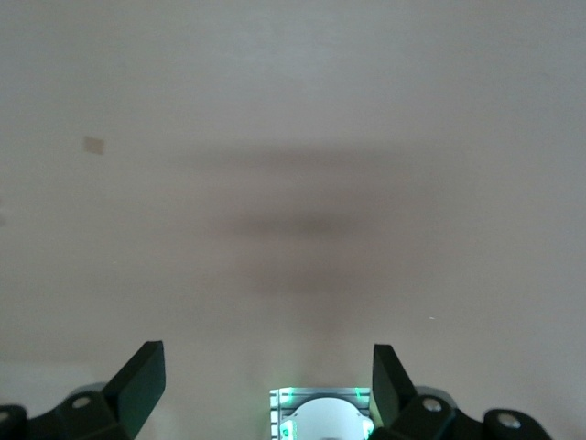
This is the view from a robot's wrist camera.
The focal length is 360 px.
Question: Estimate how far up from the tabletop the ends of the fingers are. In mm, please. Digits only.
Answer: 399

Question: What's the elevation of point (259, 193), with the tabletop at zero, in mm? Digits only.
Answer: 0

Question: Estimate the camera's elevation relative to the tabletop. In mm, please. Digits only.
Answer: 532

